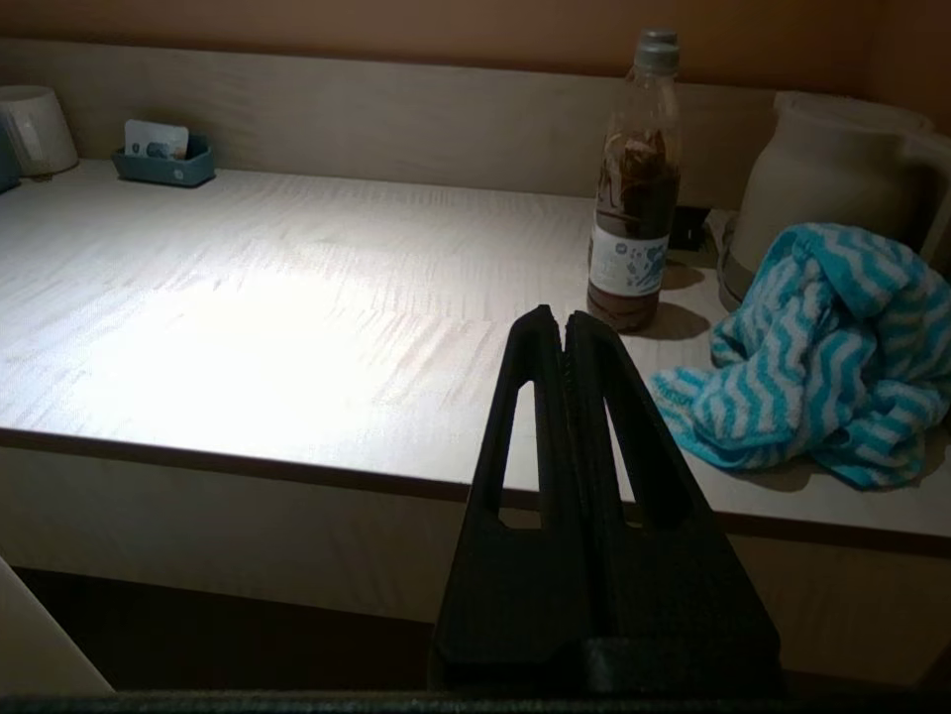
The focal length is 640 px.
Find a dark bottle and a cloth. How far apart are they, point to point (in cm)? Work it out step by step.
Dark bottle: at (639, 177), depth ~ 50.5 cm
Cloth: at (842, 363), depth ~ 42.8 cm
Gap across the image ~ 19.1 cm
Depth gap = 50.5 - 42.8 = 7.7 cm
Straight-line distance = sqrt(gap across the image**2 + depth gap**2) = sqrt(19.1**2 + 7.7**2) = 20.6 cm
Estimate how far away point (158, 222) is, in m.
0.745
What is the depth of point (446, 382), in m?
0.514
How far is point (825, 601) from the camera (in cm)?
44.6
